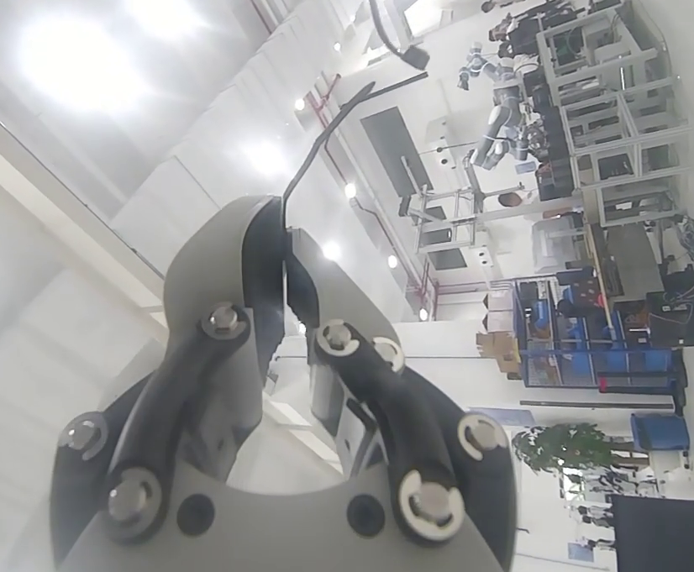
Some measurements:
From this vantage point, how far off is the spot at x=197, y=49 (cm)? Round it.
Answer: 544 centimetres
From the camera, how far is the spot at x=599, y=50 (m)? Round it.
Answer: 3.53 metres
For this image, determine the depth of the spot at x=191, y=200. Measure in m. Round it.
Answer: 5.44 metres
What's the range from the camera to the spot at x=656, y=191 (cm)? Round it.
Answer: 391 centimetres
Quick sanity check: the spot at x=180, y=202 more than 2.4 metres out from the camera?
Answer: Yes
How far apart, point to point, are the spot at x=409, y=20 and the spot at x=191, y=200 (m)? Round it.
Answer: 5.90 metres
